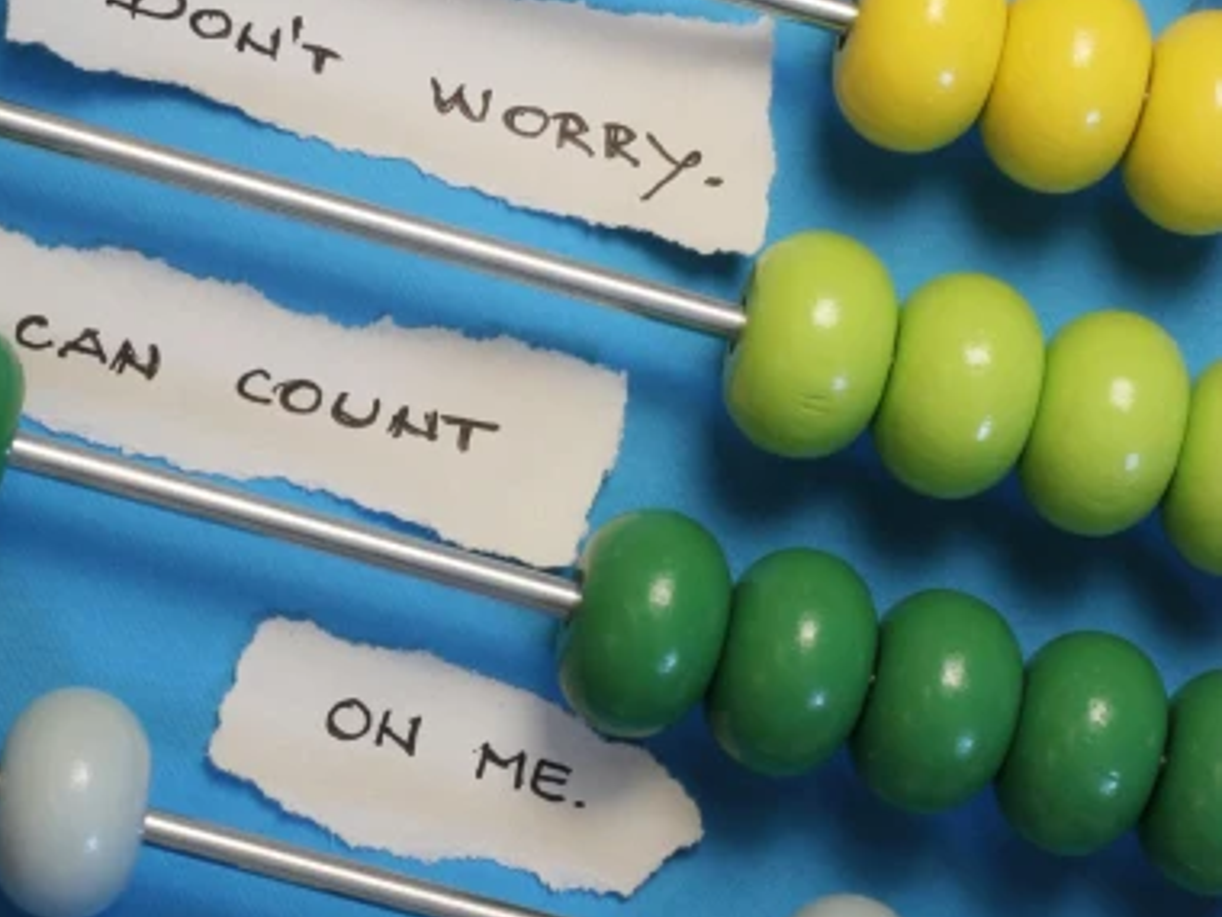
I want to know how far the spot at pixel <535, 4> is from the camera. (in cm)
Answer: I'd say 30.6 cm.
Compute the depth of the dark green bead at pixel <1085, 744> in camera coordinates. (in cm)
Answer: Approximately 29.7 cm.
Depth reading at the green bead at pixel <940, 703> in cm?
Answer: Close to 29.6 cm.
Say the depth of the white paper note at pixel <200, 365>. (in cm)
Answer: I'd say 30.6 cm.
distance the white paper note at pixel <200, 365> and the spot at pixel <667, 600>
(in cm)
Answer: roughly 3.6 cm
